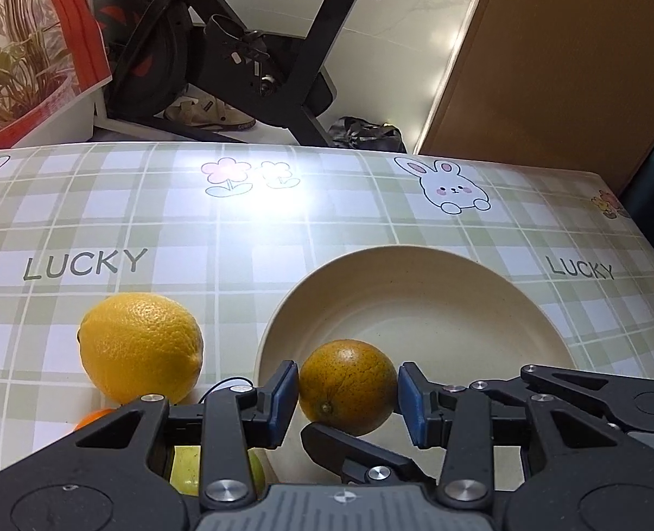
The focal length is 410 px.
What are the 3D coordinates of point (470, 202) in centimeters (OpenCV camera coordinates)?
(12.2, -5.5, 33.2)

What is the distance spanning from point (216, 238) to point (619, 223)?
42.0 centimetres

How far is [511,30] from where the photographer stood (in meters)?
0.386

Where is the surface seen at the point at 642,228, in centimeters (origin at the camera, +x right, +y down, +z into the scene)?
(43.8, -5.6, 44.2)

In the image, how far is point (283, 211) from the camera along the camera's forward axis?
283 mm

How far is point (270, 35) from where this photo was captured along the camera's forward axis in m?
0.746

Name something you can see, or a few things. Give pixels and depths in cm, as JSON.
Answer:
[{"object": "bench", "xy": [135, 212], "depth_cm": 26.0}, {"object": "yellow lemon", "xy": [141, 345], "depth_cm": 15.0}, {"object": "green fruit", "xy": [184, 468], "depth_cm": 13.3}, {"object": "orange", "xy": [348, 386], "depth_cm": 13.3}, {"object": "cream plate", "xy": [440, 310], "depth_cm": 24.3}]

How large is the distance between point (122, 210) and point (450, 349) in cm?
23.5

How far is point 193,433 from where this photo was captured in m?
0.091

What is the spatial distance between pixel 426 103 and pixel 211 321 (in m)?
1.024

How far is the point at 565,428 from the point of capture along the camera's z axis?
7.7cm

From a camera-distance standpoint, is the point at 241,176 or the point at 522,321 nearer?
the point at 522,321

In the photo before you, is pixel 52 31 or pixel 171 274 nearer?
pixel 171 274

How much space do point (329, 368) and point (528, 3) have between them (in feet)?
1.517

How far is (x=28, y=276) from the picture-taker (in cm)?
20.8

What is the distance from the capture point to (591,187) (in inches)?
16.50

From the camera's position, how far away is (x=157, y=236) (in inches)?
9.80

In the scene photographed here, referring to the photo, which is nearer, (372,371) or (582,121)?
(372,371)
